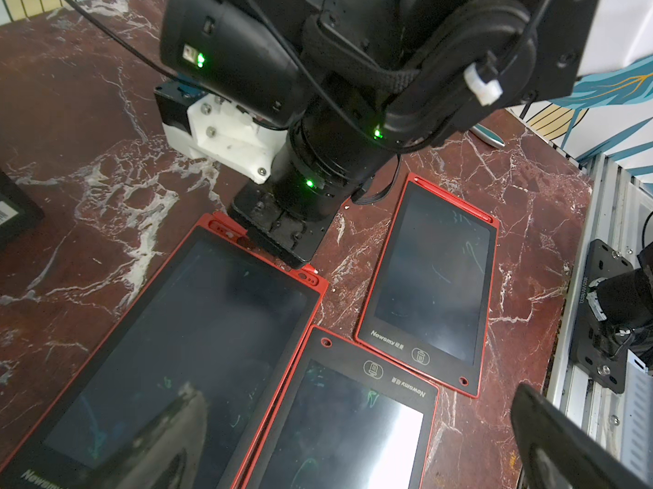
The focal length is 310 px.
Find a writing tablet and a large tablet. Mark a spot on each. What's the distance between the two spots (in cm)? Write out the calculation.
Writing tablet: at (344, 445), depth ≈ 26.8 cm
Large tablet: at (151, 428), depth ≈ 7.5 cm
Offset across the image ≈ 13.9 cm
Depth offset = 26.8 - 7.5 = 19.3 cm
Distance = √(offset across the image² + depth offset²) = √(13.9² + 19.3²) = 23.8 cm
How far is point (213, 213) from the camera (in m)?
0.321
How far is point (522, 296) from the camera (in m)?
0.398
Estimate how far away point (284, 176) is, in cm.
20.7
